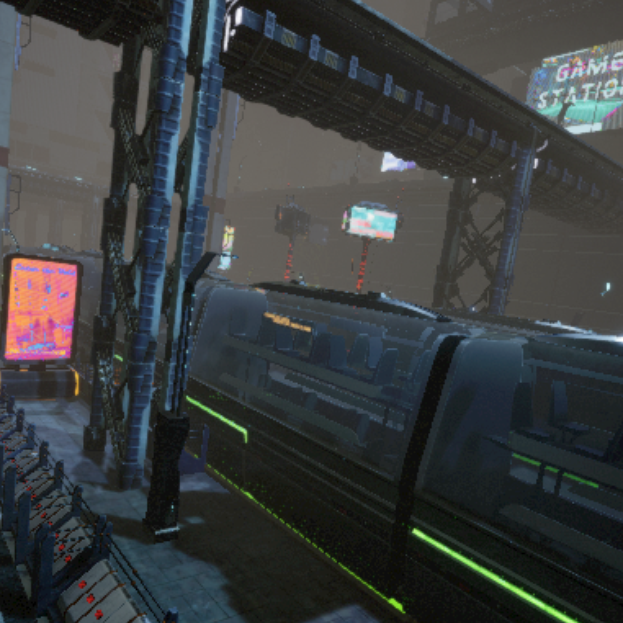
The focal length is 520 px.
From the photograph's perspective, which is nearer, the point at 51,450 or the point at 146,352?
the point at 146,352

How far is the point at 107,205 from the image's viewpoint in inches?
520

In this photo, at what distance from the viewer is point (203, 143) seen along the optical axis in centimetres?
1180

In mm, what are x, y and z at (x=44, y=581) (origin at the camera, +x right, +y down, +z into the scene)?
(-3864, 3913, 7133)

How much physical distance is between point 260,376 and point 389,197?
31.3 meters

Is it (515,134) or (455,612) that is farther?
(515,134)

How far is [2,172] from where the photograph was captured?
96.1ft

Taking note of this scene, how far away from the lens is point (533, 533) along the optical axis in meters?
9.36

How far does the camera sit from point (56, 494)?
9524mm

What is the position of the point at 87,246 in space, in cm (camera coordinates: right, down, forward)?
(-2510, -707, 5815)

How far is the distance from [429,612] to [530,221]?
96.7ft

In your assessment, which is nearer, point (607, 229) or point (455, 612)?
point (455, 612)

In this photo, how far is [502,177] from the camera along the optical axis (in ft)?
70.0

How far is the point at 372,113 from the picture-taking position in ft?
50.4

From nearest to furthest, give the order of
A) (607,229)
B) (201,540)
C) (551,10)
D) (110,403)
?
(201,540) < (110,403) < (607,229) < (551,10)

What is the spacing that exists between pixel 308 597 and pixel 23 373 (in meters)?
13.2

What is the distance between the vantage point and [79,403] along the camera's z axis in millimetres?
17901

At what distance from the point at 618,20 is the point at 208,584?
3889 cm

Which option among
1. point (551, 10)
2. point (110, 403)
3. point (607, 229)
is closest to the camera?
point (110, 403)

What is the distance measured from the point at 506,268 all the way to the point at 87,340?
17.2 metres

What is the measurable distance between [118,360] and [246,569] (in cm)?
1179

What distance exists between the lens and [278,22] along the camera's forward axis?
12.9 m

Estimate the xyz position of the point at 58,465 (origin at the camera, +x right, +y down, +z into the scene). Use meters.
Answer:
(-4.89, 2.98, 9.67)
